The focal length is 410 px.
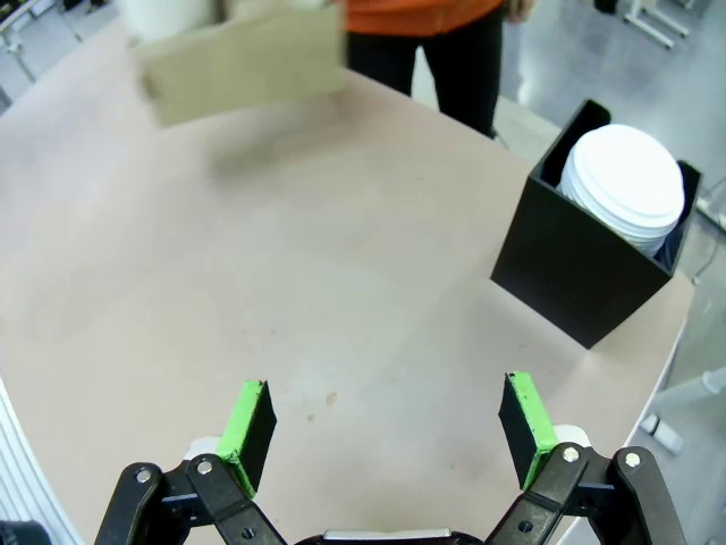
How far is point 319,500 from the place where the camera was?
0.948 ft

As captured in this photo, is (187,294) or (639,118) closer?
(187,294)

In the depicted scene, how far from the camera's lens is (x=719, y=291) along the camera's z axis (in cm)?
121.2

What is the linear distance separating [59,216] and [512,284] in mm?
560

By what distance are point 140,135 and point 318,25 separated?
12.87 inches

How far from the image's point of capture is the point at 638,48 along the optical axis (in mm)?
1927

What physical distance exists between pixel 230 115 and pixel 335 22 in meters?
0.23

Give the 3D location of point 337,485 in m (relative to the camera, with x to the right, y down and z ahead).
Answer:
(-0.020, 0.159, 0.294)

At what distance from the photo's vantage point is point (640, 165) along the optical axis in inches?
8.76

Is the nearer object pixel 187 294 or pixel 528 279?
pixel 528 279

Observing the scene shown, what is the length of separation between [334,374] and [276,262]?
0.399 feet

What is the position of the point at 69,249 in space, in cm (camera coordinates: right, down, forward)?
(-36.6, -3.9, 42.3)

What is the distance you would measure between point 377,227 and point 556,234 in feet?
0.60

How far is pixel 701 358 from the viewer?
112.0 cm

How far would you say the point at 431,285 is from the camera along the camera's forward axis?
36.1 cm

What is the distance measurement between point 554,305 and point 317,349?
0.20 m

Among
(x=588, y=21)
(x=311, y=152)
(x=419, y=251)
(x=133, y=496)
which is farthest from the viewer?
(x=588, y=21)

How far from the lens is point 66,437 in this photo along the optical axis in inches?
12.67

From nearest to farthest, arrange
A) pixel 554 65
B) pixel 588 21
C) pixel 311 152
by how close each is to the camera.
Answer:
pixel 311 152 < pixel 554 65 < pixel 588 21

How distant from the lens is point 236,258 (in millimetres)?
391

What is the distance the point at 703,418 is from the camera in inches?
40.43

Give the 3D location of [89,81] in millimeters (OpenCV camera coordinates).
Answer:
(-527, -382, 603)

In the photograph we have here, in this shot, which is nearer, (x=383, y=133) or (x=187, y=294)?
(x=187, y=294)
